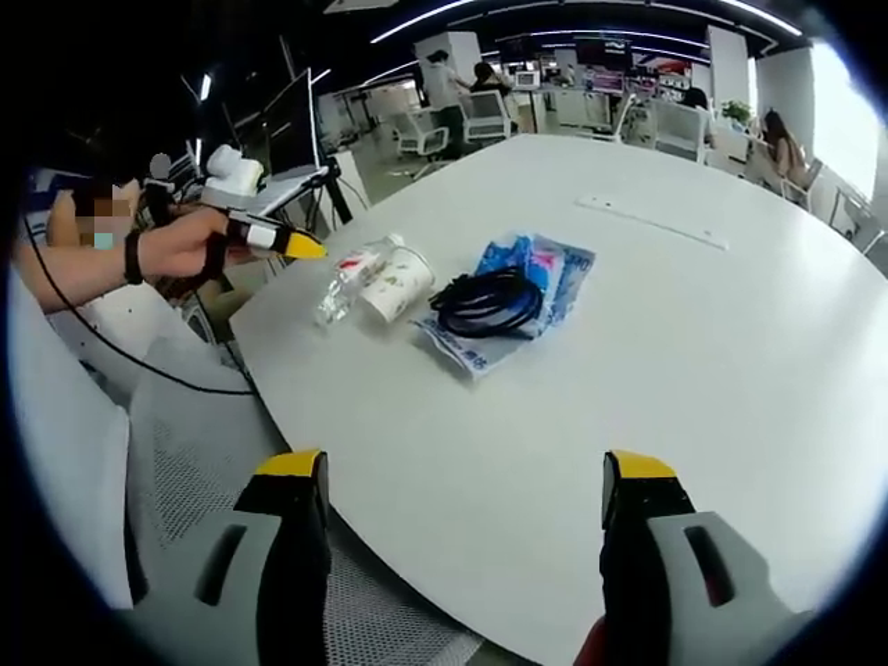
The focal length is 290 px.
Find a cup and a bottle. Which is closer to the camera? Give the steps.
Cup: at (405, 278), depth ≈ 32.7 cm
Bottle: at (353, 274), depth ≈ 36.4 cm
Depths: 32.7 < 36.4
Closer: cup
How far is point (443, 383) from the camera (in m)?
0.28
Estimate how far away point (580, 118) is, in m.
4.02
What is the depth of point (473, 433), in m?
0.23
